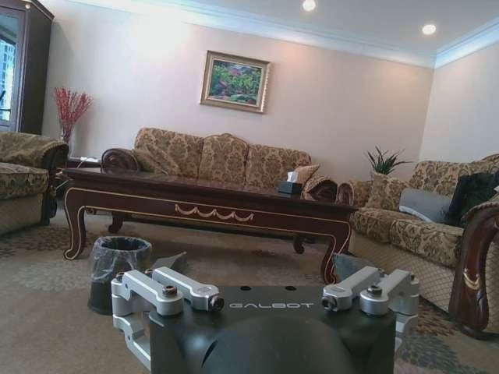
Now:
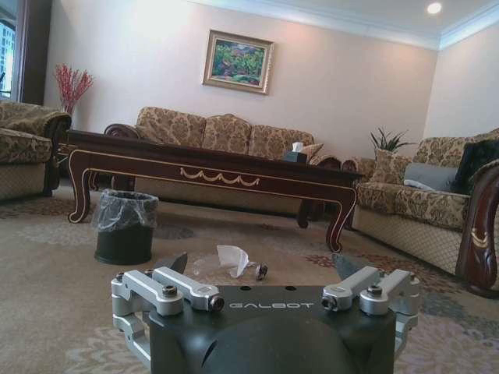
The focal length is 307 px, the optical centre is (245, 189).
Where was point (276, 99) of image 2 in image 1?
[273, 118]
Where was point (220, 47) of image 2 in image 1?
[217, 67]
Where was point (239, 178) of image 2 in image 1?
[234, 214]
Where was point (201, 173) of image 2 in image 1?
[196, 209]
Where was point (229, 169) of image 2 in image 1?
[224, 205]
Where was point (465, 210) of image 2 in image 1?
[457, 249]
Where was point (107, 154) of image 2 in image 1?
[103, 192]
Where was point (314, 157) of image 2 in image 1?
[311, 179]
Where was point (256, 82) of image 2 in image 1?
[254, 102]
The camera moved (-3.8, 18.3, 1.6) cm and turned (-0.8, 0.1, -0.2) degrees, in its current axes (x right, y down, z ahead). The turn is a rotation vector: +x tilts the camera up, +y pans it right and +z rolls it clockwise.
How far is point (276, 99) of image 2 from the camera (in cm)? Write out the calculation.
Match in image 1: (273, 118)
Lens distortion: small
Corrected for the turn = (273, 118) rotated by (0.8, -0.1, 0.2) degrees = (273, 114)
Disparity in y = 114 - 99 = 15 px
Pixels from centre = 114 - 189 = -75 px
Depth = (focal length * move down - pixels from centre * move ahead) / disparity = (307 * 18.3 - (-75) * 1.6) / 15 = (5618.1 - (-120)) / 15 = 5738.1 / 15 = 382.5 cm
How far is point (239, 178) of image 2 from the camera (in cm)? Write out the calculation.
Match in image 1: (234, 214)
Lens distortion: small
Corrected for the turn = (234, 214) rotated by (0.8, -0.1, 0.2) degrees = (233, 210)
Disparity in y = 210 - 178 = 32 px
Pixels from centre = 210 - 189 = 21 px
Depth = (focal length * move down - pixels from centre * move ahead) / disparity = (307 * 18.3 - 21 * 1.6) / 32 = (5618.1 - 33.6) / 32 = 5584.5 / 32 = 174.5 cm
